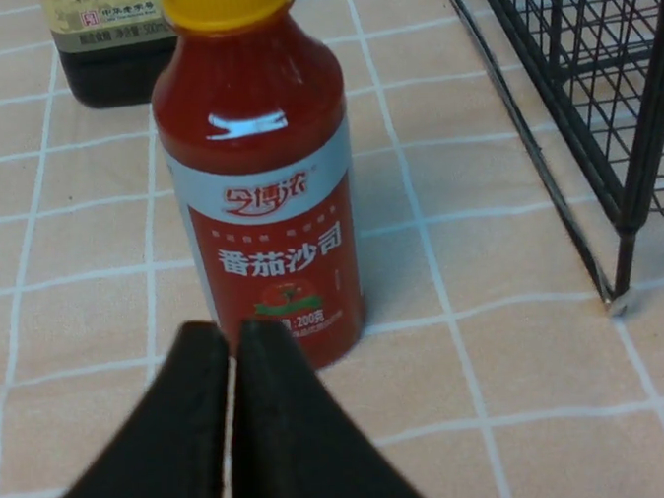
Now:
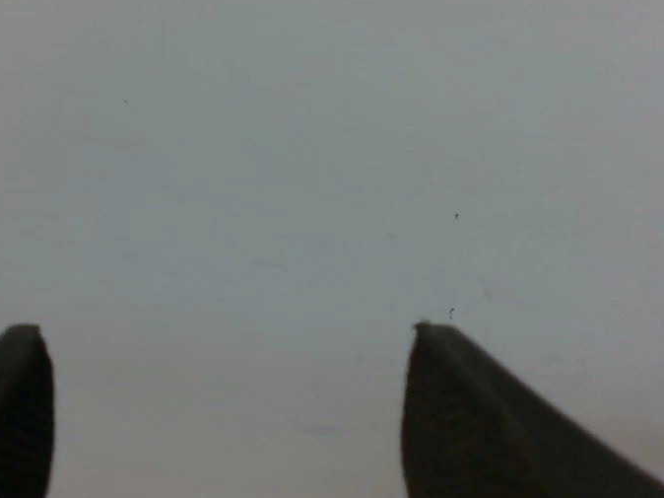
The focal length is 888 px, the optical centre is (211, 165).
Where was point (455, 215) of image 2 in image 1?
out of view
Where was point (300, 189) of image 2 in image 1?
out of view
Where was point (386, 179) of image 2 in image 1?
out of view
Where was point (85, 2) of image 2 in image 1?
out of view
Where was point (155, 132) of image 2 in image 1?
out of view
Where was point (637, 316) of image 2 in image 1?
out of view
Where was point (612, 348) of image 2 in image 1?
out of view
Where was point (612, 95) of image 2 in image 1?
out of view
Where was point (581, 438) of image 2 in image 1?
on the gripper
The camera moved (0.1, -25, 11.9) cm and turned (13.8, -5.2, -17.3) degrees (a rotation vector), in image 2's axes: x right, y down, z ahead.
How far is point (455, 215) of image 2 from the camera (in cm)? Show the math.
In image 1: out of view, so can't triangulate
Estimated depth ≈ 36.5 cm
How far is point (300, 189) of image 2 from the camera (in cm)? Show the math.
In image 1: out of view, so can't triangulate
Estimated depth ≈ 37.1 cm
